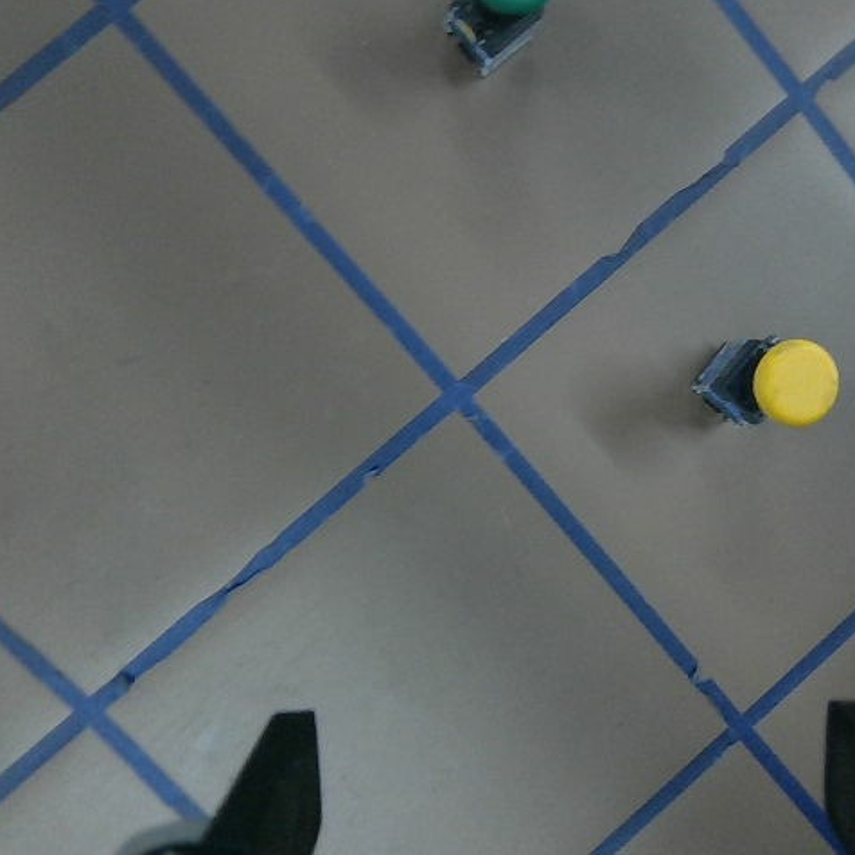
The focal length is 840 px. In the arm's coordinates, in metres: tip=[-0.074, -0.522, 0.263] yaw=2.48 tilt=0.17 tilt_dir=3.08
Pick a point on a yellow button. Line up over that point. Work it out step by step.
Yellow button: at (798, 378)
Spot straight below the gripper: (458, 529)
Error right in the picture ≈ 0.143 m
Error up in the picture ≈ 0.071 m
Picture right, in the arm's axes = (cos(yaw), sin(yaw)) = (cos(2.48), sin(2.48)) = (-0.789, 0.614)
Picture up, in the arm's axes = (-sin(yaw), cos(yaw)) = (-0.614, -0.789)
Move = error right × picture right + error up × picture up = 0.143 × (-0.789, 0.614) + 0.071 × (-0.614, -0.789) = (-0.156, 0.032) m
Target = tip + move = (-0.074, -0.522) + (-0.156, 0.032) = (-0.230, -0.490) m
Length of the move = √((-0.156)² + 0.032²) = 0.159 m
Lined up to begin with (within 0.02 m)? 0.159 ≥ 0.02, so no
